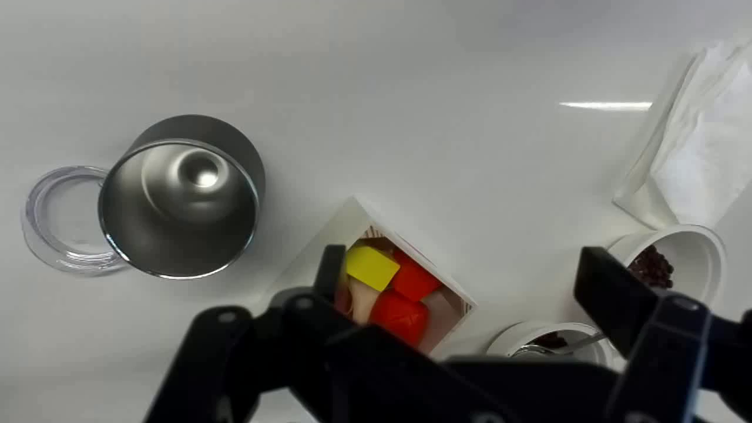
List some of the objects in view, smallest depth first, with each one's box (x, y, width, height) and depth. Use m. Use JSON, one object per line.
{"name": "clear plastic lid", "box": [21, 166, 106, 110], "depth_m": 0.320}
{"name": "stainless steel tumbler", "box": [98, 115, 167, 164], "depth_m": 0.334}
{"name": "white paper box", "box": [270, 197, 206, 155], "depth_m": 0.336}
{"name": "yellow block", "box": [345, 246, 55, 45], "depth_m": 0.347}
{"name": "red block", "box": [369, 290, 60, 58], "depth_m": 0.362}
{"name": "red block", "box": [390, 249, 52, 52], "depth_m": 0.365}
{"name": "white bowl", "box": [488, 321, 125, 46], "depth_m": 0.427}
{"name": "white napkin", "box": [613, 41, 139, 188], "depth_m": 0.432}
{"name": "white bowl", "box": [608, 224, 118, 82], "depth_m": 0.448}
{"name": "metal spoon", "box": [511, 332, 95, 26], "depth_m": 0.454}

